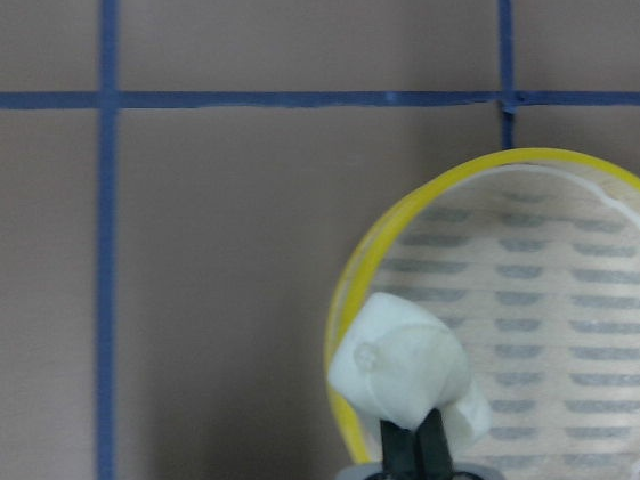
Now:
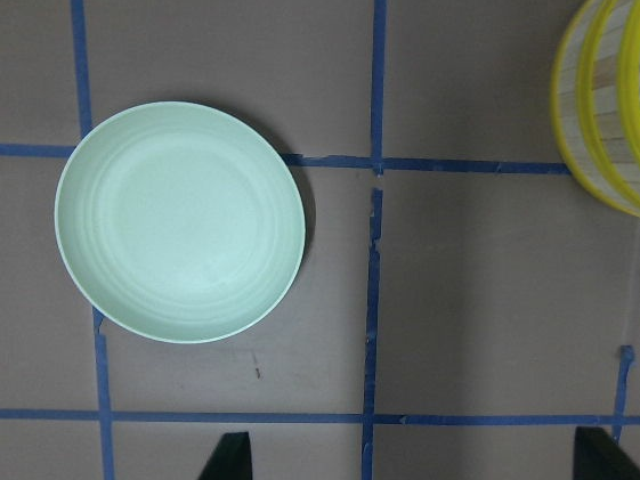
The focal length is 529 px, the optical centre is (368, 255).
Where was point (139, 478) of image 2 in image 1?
out of view
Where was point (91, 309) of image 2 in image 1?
out of view
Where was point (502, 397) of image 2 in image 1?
out of view
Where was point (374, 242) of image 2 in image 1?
out of view
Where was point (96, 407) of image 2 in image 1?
out of view
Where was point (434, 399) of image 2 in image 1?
out of view
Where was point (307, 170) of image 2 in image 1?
out of view
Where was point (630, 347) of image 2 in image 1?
out of view
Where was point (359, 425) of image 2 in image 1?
out of view
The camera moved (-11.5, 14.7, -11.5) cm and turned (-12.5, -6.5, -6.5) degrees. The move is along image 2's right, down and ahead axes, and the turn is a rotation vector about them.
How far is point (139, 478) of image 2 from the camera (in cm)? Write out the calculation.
Same point in image 1: out of view, so can't triangulate
Estimated depth ≈ 50.0 cm
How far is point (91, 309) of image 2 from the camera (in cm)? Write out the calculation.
Same point in image 1: out of view, so can't triangulate
Estimated depth ≈ 46.7 cm
